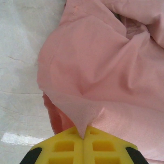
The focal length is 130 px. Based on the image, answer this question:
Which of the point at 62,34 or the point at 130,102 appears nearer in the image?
the point at 62,34

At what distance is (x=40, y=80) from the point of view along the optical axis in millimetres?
208

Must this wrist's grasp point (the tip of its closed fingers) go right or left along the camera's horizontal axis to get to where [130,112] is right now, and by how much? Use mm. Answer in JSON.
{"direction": "right", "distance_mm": 69}

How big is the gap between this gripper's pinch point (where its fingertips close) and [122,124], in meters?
0.097

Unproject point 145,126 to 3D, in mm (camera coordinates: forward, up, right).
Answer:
(191, -64, 91)

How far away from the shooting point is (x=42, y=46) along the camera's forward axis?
206 mm

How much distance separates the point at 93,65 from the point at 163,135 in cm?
14.9

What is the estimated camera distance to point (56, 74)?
204 millimetres

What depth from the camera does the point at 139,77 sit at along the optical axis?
233 millimetres

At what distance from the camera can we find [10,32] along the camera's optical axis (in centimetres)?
20.2

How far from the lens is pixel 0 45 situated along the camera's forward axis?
0.199 meters

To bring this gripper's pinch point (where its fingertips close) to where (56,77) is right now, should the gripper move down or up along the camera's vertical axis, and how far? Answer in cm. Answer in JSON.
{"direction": "up", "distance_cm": 4.2}

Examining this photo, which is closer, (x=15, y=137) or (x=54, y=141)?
(x=54, y=141)

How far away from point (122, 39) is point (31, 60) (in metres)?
0.153

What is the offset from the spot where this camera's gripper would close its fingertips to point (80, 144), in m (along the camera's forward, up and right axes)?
(-0.027, 0.005, -0.002)

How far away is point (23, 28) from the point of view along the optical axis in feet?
0.686

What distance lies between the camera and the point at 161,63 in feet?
0.812

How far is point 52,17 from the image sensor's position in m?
0.224

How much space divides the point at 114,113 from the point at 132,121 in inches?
1.27

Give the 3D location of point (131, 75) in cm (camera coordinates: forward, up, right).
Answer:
(22.6, 1.1, 8.4)

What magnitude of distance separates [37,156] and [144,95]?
227mm

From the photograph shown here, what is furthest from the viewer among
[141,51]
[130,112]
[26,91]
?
[141,51]

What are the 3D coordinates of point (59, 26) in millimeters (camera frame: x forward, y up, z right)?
(214, 89, -36)

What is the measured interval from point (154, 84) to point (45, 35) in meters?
0.211

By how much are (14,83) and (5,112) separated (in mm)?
46

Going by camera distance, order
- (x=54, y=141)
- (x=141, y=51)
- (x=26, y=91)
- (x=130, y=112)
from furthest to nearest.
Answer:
(x=141, y=51) → (x=26, y=91) → (x=130, y=112) → (x=54, y=141)
